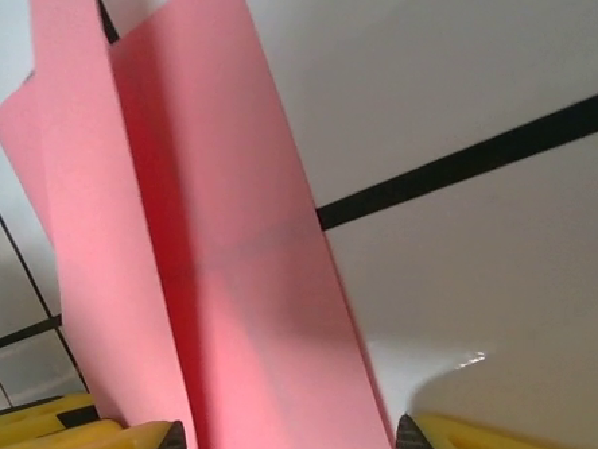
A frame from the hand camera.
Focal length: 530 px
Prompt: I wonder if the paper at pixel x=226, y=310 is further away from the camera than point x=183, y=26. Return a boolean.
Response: True

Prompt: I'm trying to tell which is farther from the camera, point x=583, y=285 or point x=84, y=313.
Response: Point x=84, y=313

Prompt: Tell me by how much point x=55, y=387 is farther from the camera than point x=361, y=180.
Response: Around 117 mm

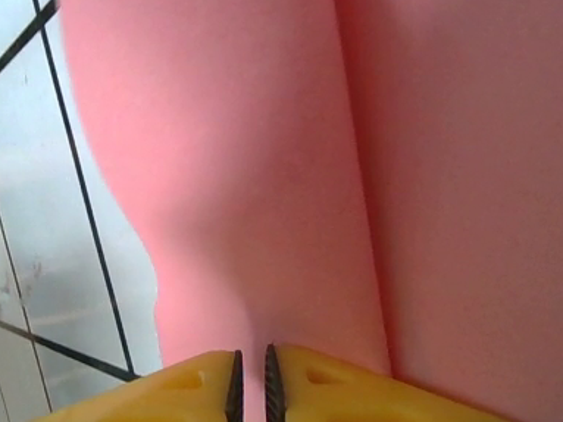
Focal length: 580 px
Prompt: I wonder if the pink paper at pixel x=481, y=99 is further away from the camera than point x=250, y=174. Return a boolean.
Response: False

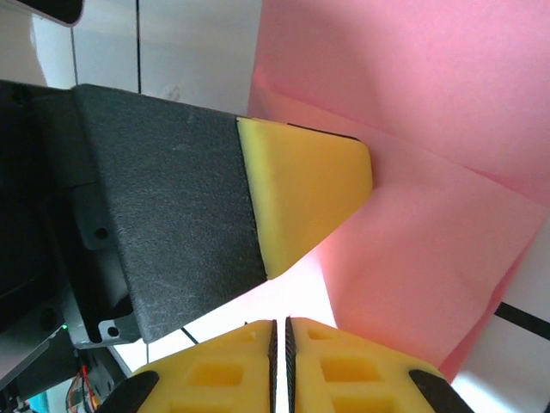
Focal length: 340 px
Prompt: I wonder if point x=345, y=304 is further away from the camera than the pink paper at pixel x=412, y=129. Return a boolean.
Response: True

